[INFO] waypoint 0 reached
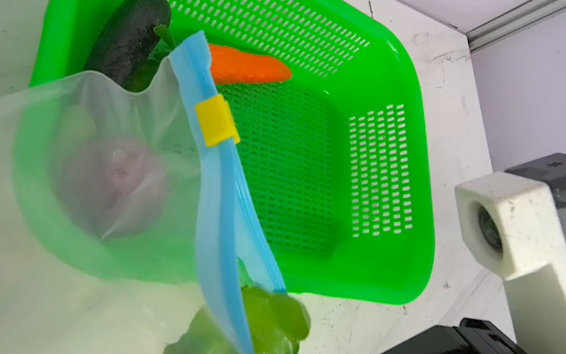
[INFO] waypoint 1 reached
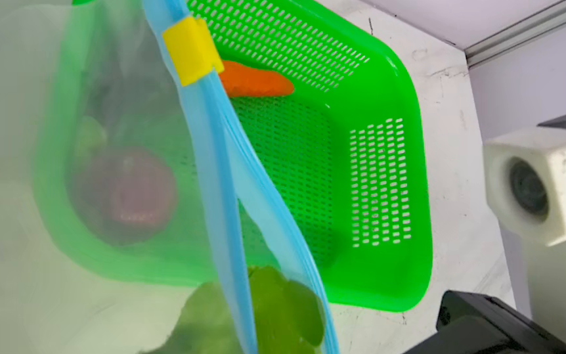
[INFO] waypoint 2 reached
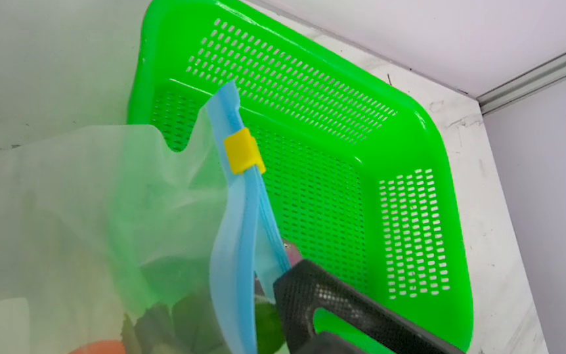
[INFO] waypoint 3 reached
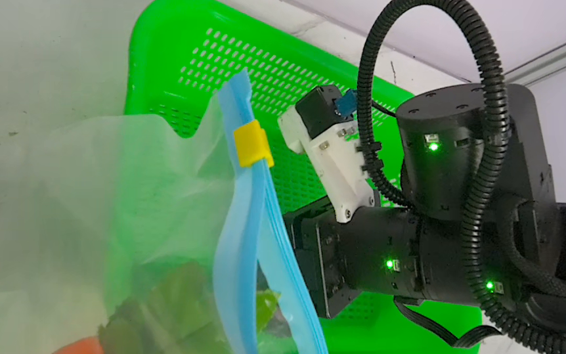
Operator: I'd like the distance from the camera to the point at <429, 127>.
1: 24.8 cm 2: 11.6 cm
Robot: 1: 24.8 cm
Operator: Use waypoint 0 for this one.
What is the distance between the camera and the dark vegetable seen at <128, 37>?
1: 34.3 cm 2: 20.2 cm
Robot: 1: 34.3 cm
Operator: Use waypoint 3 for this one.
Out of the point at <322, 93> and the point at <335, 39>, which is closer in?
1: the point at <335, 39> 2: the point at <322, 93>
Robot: 2: the point at <322, 93>
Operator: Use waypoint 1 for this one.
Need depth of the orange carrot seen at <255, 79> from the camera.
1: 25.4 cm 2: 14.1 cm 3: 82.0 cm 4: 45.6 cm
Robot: 4: 45.6 cm
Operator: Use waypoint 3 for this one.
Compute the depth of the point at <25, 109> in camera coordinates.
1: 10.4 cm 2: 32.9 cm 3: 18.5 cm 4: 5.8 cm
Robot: 2: 32.9 cm
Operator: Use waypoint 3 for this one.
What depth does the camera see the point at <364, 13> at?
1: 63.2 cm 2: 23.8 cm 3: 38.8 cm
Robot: 1: 63.2 cm
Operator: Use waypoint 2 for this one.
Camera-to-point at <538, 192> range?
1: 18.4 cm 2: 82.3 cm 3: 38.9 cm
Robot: 2: 82.3 cm
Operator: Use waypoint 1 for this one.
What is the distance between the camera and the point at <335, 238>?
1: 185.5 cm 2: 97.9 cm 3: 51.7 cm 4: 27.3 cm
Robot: 3: 51.7 cm
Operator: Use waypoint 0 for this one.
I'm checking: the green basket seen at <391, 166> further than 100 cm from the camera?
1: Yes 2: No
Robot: 2: No
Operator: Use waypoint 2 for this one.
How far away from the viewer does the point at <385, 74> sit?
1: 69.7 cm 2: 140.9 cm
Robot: 1: 69.7 cm
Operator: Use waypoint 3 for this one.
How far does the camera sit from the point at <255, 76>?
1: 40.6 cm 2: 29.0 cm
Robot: 1: 40.6 cm
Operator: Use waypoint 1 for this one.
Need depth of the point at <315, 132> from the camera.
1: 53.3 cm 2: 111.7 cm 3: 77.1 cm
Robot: 1: 53.3 cm
